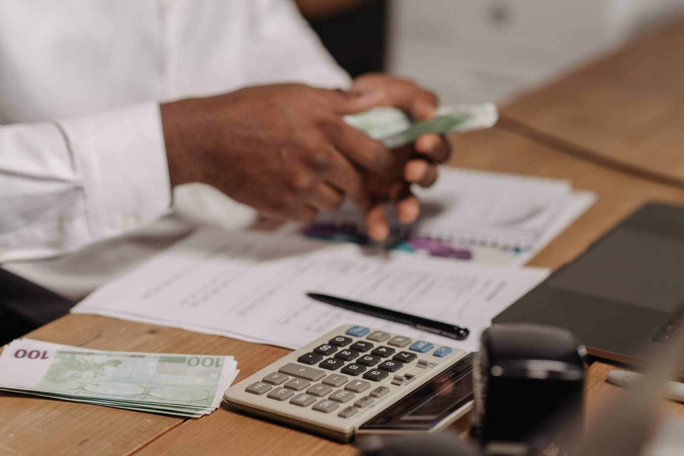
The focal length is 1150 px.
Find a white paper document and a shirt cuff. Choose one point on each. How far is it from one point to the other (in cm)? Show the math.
White paper document: pixel (301, 267), depth ≈ 79.8 cm
Shirt cuff: pixel (121, 167), depth ≈ 79.2 cm
Offset in the image plane ≈ 14.2 cm
Depth offset = 79.8 - 79.2 = 0.6 cm
Straight-line distance = sqrt(offset in the image plane^2 + depth offset^2) = sqrt(14.2^2 + 0.6^2) = 14.2 cm
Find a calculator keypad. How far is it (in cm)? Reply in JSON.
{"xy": [345, 373], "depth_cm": 61.7}
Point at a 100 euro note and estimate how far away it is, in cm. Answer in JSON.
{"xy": [410, 131], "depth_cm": 85.4}
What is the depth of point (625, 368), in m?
0.636
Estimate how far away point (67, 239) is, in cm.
80.1
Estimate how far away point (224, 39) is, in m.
1.064
